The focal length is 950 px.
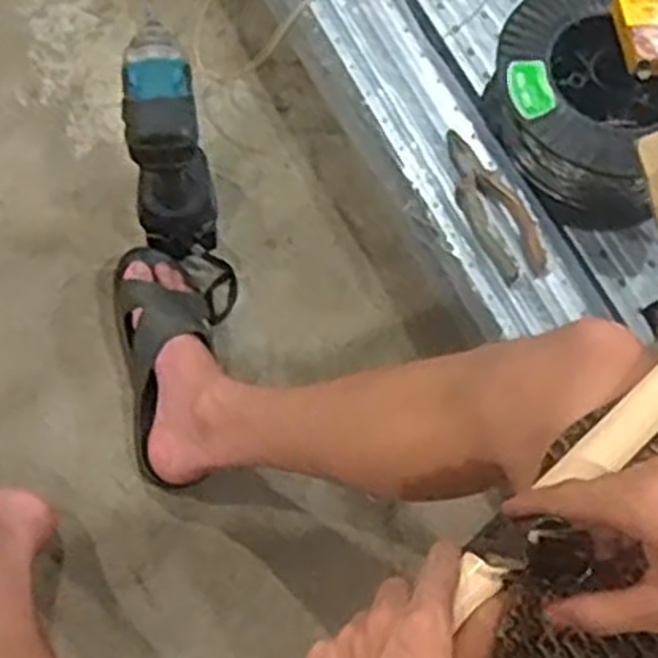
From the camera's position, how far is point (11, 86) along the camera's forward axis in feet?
3.714

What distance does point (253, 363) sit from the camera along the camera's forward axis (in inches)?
39.61

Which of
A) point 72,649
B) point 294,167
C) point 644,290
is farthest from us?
point 294,167

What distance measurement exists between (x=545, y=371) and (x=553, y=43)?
49.0 centimetres

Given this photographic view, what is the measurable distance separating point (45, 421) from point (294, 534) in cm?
28.0

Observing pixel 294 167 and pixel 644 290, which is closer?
pixel 644 290

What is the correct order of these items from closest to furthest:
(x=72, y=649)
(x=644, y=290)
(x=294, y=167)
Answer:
(x=72, y=649)
(x=644, y=290)
(x=294, y=167)

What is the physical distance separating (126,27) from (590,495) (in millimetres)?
929

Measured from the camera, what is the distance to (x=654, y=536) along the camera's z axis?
0.407m

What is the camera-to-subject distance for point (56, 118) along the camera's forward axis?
3.665 ft

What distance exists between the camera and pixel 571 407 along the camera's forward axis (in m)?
0.566

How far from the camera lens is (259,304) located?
40.88 inches

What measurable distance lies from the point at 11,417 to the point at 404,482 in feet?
1.531

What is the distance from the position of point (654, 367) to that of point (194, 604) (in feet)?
1.720

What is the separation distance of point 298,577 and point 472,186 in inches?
16.23

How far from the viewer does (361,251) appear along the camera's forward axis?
3.510 ft

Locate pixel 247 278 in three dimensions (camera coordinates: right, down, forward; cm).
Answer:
(-8.9, -5.3, 105.1)

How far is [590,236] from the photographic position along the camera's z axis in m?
0.992

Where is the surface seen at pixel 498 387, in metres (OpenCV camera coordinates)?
(0.112, 0.039, 0.622)

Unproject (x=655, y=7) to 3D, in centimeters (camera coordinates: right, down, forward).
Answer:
(32.0, -31.3, 94.4)

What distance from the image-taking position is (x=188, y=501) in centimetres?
93.2
